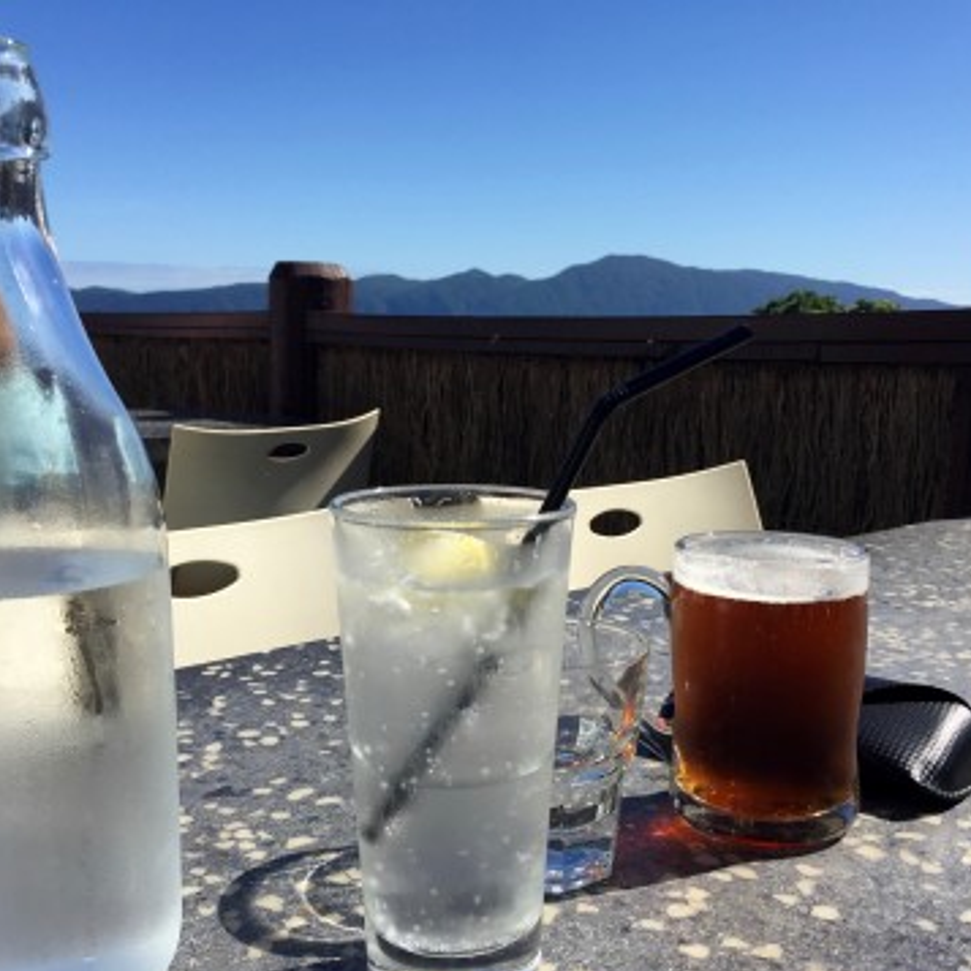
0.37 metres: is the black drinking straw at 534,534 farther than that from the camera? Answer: yes
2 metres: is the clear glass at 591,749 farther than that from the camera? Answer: no
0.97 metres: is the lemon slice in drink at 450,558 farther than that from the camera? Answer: no
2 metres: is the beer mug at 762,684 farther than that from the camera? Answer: no
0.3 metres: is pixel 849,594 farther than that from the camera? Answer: yes
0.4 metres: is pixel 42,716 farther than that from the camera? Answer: yes
